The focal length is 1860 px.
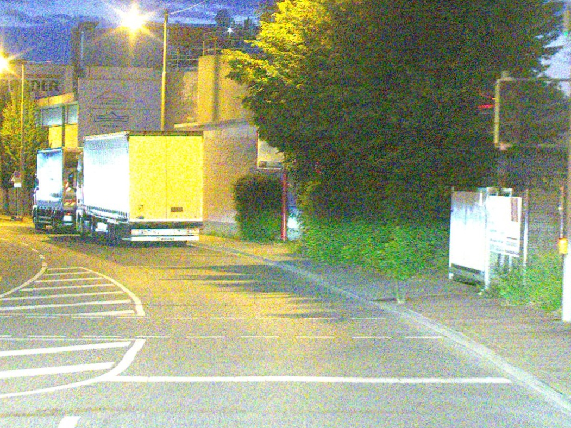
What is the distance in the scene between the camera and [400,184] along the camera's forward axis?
44536 millimetres

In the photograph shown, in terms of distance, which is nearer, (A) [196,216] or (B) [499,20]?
(B) [499,20]

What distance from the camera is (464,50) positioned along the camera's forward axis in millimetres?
37899

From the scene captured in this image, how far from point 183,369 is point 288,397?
10.6 feet

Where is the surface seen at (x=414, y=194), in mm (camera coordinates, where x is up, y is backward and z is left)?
(424, -40002, -2772)

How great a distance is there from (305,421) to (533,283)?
16.7m

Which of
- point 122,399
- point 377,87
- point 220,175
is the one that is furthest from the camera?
point 220,175

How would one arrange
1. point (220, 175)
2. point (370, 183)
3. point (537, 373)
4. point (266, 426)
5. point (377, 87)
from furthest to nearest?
1. point (220, 175)
2. point (370, 183)
3. point (377, 87)
4. point (537, 373)
5. point (266, 426)

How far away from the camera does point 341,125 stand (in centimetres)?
4468

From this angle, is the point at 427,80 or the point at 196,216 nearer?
the point at 427,80

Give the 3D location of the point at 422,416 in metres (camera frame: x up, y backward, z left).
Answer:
(-1.63, -15.12, -1.11)

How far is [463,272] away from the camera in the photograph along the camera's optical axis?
38952 millimetres

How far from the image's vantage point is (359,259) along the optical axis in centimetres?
4618

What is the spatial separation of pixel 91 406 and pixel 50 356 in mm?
5654

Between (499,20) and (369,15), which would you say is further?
(369,15)

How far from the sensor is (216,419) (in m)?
14.4

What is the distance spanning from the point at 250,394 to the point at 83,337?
776cm

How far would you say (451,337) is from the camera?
24471 millimetres

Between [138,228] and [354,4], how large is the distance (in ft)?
85.3

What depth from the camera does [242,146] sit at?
73705 millimetres

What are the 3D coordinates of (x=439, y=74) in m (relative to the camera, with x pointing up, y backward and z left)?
(2.82, -38.10, -3.15)

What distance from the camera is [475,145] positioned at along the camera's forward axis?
3912 cm

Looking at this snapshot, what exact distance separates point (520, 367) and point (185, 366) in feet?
11.4
